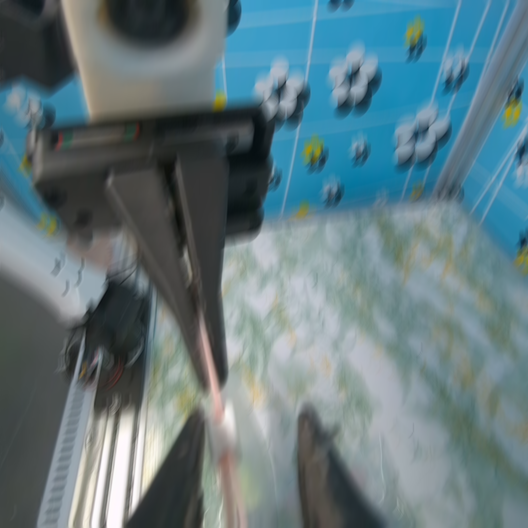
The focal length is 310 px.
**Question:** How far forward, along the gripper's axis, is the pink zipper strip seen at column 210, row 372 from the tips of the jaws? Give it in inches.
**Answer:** 0.6 in.

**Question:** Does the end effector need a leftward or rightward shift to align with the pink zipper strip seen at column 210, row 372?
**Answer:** Left.

